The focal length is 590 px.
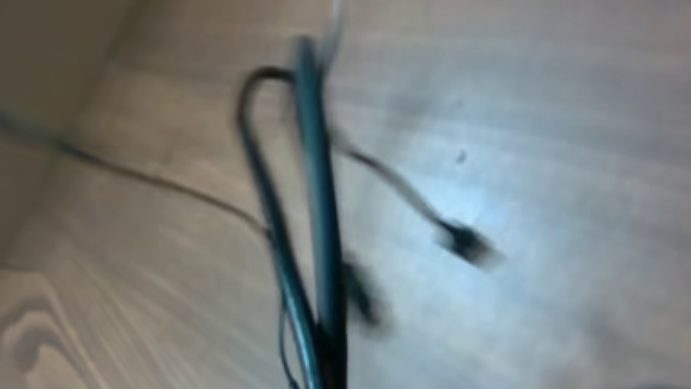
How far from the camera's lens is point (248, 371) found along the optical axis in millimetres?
443

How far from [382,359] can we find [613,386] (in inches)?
5.51

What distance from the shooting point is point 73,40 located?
776mm

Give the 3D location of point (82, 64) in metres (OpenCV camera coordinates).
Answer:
(-0.353, -0.174, 0.792)

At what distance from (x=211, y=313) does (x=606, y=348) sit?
1.027 feet

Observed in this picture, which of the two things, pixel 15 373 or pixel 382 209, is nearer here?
pixel 382 209

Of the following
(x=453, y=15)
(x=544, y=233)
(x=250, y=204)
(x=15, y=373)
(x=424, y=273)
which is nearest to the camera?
(x=544, y=233)

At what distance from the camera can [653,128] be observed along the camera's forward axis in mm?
336

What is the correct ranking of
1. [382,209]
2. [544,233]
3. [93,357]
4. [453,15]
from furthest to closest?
[93,357] → [453,15] → [382,209] → [544,233]

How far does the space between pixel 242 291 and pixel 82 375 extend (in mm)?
225

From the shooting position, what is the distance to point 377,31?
19.81 inches

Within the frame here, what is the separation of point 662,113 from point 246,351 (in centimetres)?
32.5

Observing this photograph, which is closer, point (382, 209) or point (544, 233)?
point (544, 233)

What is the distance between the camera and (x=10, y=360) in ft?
2.197

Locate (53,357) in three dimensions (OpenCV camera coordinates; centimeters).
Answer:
(-31.6, 17.6, 61.5)

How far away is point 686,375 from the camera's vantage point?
280mm

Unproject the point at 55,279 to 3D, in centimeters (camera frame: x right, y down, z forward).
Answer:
(-34.1, 9.9, 67.4)

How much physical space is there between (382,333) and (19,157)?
61.3 centimetres

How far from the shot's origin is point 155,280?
0.559 metres

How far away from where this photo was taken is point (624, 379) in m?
0.294

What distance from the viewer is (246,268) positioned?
0.488m

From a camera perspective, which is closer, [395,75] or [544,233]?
[544,233]

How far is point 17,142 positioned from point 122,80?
0.538 ft
